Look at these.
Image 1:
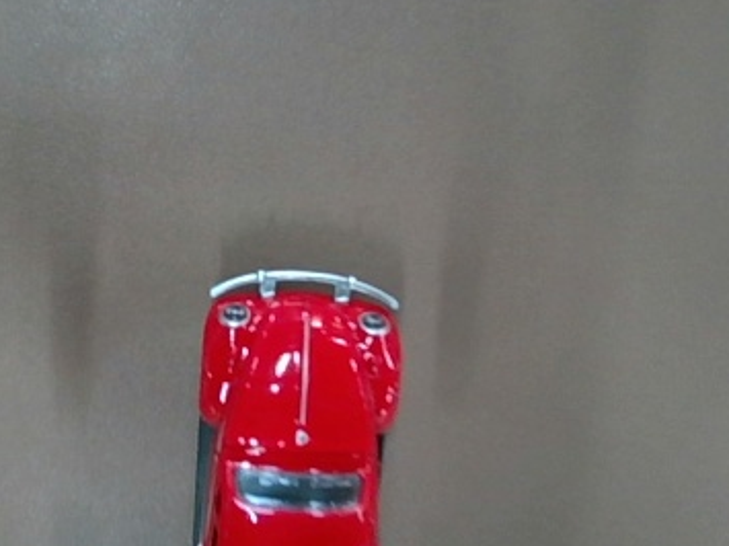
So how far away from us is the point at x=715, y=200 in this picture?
approximately 209mm
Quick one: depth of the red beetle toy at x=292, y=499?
approximately 161mm
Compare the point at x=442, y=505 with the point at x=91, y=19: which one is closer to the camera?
the point at x=91, y=19
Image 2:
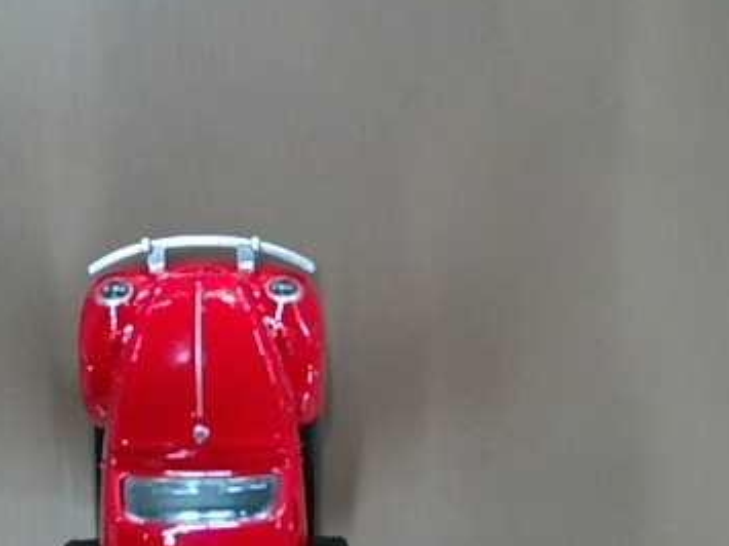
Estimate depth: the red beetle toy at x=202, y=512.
approximately 125mm
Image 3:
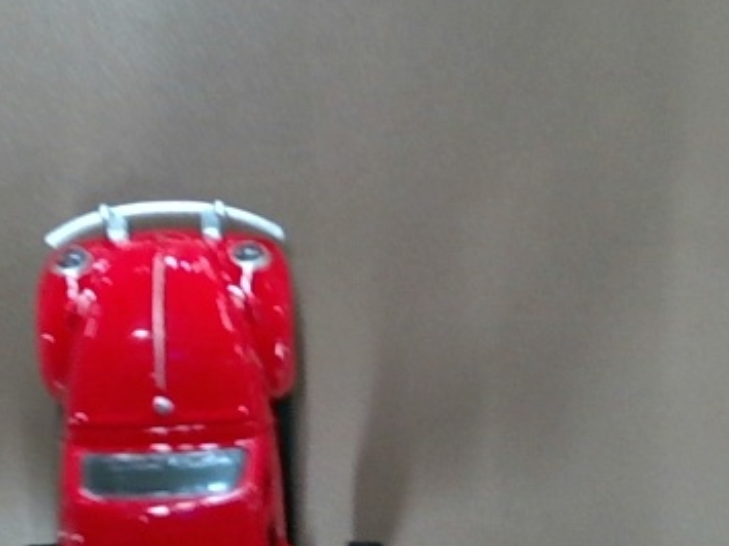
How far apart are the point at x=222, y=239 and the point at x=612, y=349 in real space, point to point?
approximately 82mm
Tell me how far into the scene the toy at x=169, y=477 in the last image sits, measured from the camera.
approximately 125mm
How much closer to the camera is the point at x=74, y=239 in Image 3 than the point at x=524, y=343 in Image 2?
26mm
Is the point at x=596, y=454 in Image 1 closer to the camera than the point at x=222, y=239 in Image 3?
no
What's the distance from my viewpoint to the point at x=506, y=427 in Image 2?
approximately 174mm
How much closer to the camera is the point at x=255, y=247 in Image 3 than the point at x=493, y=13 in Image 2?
23mm
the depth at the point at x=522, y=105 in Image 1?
approximately 197mm
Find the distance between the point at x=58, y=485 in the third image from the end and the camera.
approximately 188mm
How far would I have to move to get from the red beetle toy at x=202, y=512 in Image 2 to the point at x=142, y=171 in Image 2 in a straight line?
approximately 68mm
